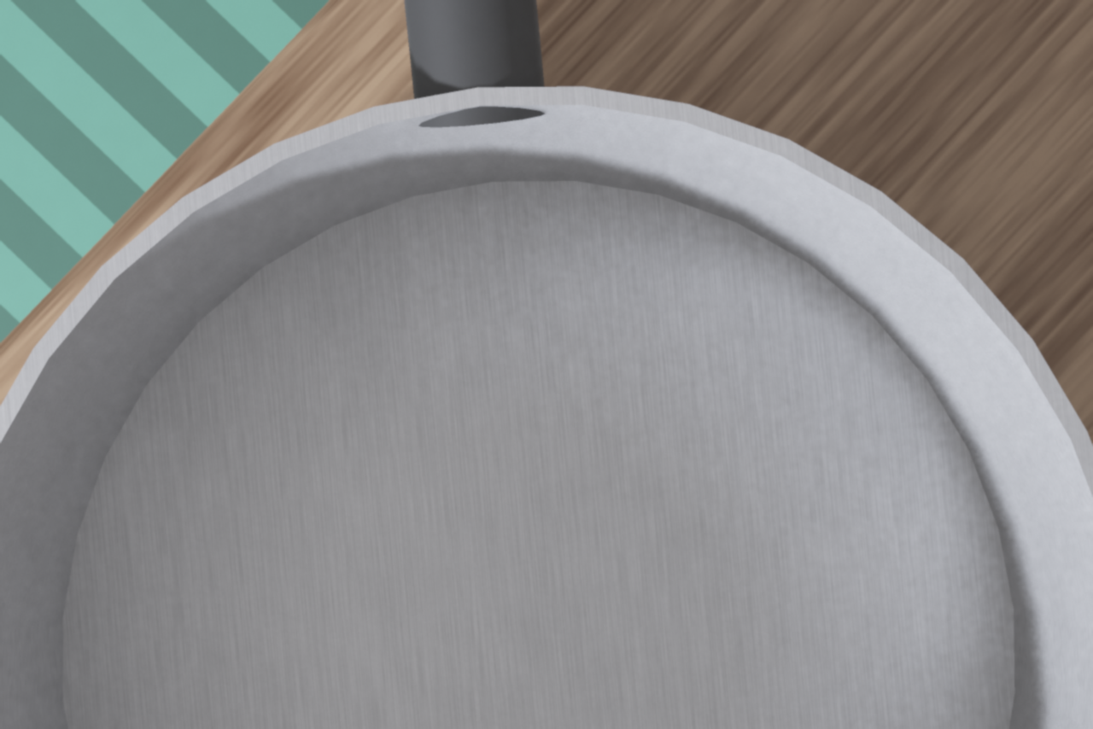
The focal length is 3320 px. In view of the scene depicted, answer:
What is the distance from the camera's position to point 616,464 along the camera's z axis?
25.75 inches

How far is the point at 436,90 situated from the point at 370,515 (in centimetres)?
13.1

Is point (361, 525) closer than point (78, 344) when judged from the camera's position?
No

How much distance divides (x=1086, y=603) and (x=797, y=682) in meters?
0.09

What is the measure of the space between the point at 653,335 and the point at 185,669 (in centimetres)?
11.3

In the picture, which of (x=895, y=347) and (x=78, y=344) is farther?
(x=895, y=347)

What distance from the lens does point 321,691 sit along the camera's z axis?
2.142 ft

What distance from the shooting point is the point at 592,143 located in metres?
0.59

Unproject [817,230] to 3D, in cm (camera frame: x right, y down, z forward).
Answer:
(4.9, -2.4, 60.5)

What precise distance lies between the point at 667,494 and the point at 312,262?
0.08 m

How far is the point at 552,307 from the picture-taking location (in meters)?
0.66

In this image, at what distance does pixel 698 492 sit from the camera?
2.145ft

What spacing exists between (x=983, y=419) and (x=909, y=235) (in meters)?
0.08

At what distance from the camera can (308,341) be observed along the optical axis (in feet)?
2.15

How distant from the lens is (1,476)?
0.56m

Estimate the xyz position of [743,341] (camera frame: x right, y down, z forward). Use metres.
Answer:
(0.039, -0.005, 0.655)

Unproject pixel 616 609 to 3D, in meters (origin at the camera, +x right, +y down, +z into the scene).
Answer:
(0.014, 0.048, 0.653)

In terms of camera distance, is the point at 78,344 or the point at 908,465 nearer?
the point at 78,344

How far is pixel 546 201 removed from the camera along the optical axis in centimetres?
65.6

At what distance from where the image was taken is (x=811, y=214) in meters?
0.59

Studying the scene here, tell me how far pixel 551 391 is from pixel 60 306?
0.10m
